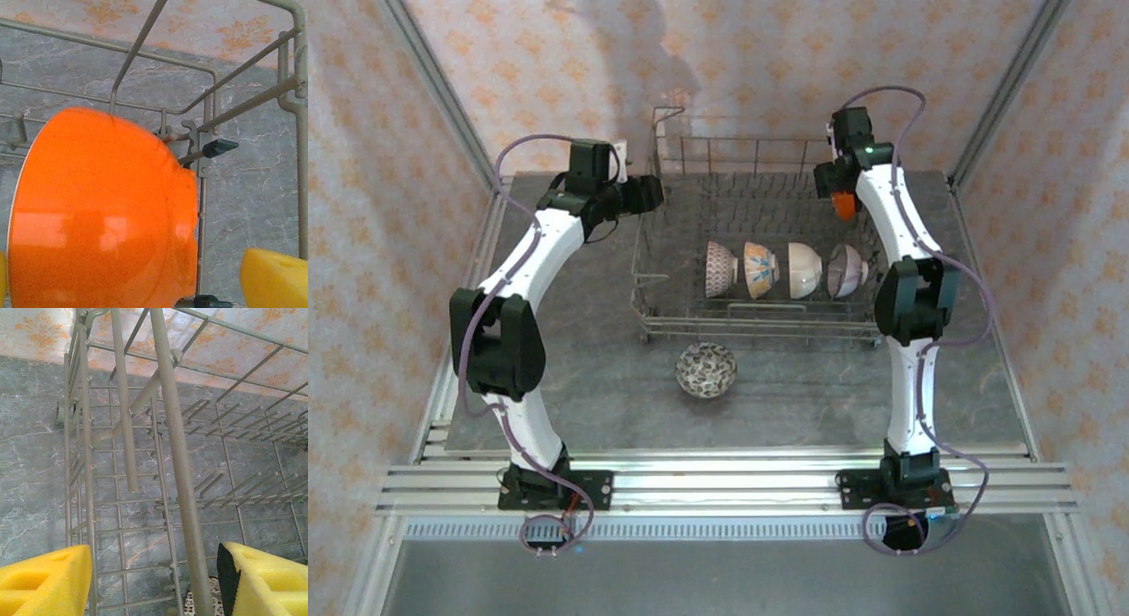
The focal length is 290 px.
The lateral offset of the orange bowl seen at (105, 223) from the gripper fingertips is 7mm to the left.
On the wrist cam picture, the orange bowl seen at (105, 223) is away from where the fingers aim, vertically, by 5mm up.
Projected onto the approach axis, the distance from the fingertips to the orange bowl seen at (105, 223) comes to 13mm.
